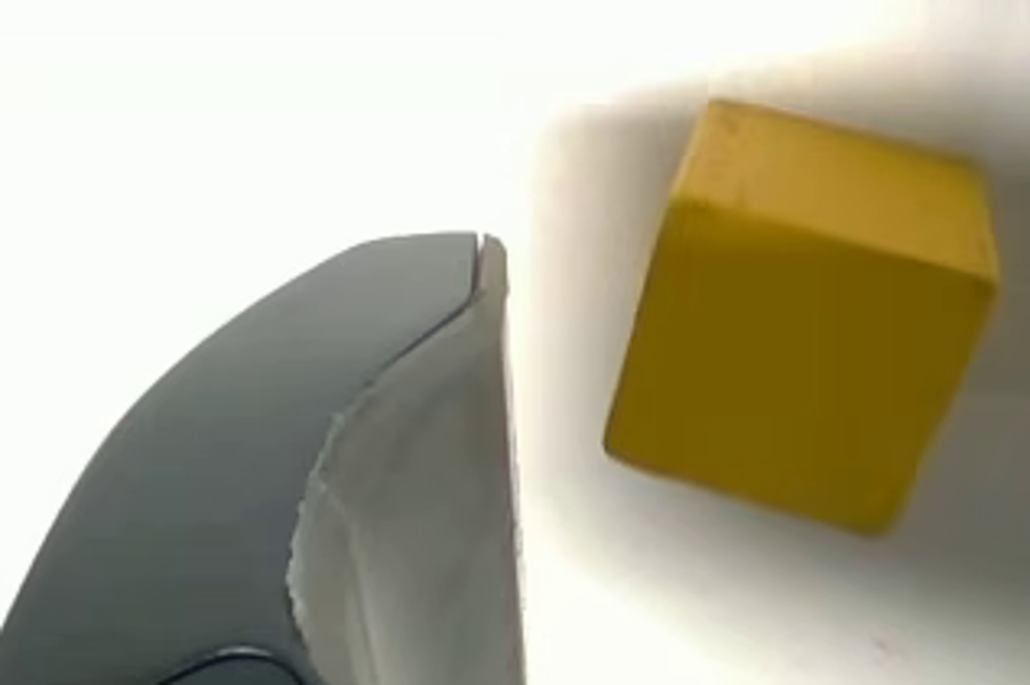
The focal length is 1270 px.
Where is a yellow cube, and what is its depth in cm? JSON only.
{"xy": [800, 310], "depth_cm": 15.6}
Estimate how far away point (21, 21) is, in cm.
21.0
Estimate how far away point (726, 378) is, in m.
0.16
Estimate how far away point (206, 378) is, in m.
0.10
